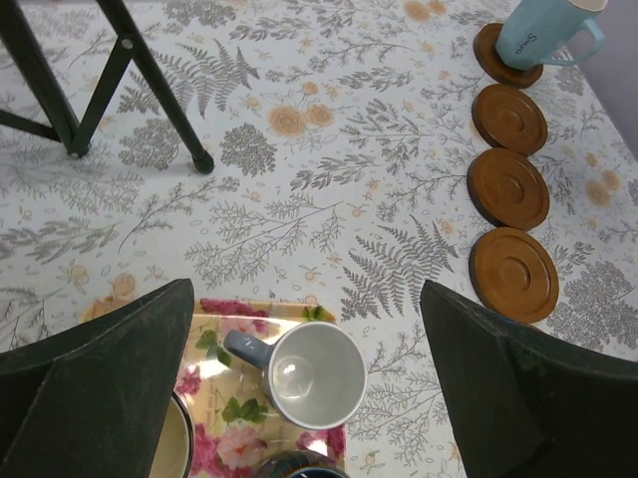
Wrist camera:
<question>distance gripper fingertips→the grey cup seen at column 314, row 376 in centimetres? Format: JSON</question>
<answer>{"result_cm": 19.7}</answer>
